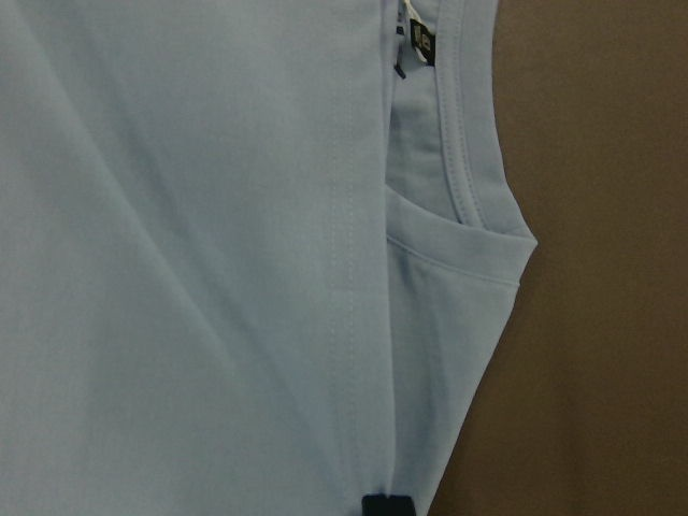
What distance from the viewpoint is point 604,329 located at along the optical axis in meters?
0.19

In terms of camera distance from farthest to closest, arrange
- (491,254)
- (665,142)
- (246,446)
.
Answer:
(665,142), (491,254), (246,446)

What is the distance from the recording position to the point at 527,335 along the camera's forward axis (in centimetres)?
19.0

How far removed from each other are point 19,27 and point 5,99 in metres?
0.03

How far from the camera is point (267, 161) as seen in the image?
0.19 meters

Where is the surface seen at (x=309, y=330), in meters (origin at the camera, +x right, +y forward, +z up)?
(-0.013, 0.172, -0.026)

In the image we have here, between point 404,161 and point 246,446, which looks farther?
point 404,161

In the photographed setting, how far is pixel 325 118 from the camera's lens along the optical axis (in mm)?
199

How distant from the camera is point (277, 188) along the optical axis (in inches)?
7.42

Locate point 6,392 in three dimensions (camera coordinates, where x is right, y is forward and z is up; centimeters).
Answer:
(-11.2, 16.4, -4.5)

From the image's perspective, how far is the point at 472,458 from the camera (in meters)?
0.18

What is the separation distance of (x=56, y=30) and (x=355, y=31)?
0.12 metres

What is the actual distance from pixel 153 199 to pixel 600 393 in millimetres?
183

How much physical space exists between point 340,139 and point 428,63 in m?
0.05

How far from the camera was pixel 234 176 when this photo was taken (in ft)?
0.62

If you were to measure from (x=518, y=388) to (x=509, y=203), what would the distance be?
7.2 cm

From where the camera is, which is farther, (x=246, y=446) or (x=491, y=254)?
(x=491, y=254)

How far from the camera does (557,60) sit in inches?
8.56

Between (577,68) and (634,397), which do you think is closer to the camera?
(634,397)

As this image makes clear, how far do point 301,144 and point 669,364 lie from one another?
0.17 meters

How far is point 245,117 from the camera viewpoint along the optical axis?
196mm

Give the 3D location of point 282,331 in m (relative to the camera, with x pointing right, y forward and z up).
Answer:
(-0.022, 0.173, -0.026)

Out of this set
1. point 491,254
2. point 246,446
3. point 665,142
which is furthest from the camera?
point 665,142
